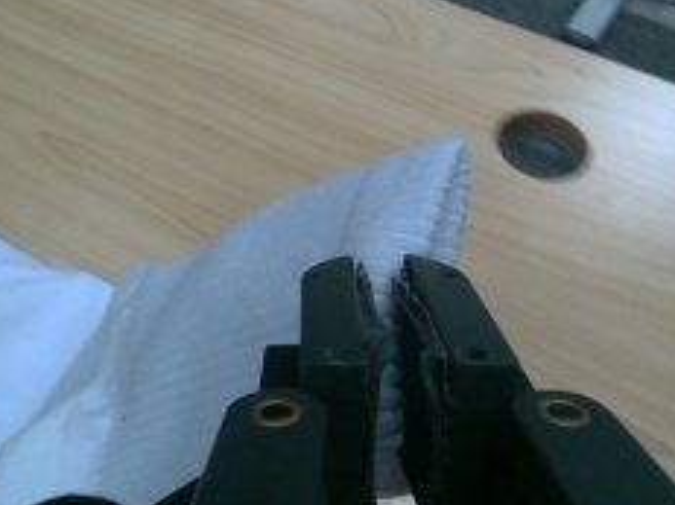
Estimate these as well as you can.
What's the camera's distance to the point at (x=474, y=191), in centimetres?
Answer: 32.0 cm
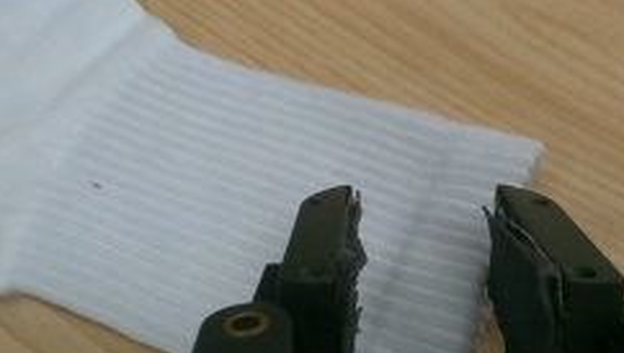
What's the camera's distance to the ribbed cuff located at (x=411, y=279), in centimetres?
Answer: 9.9 cm
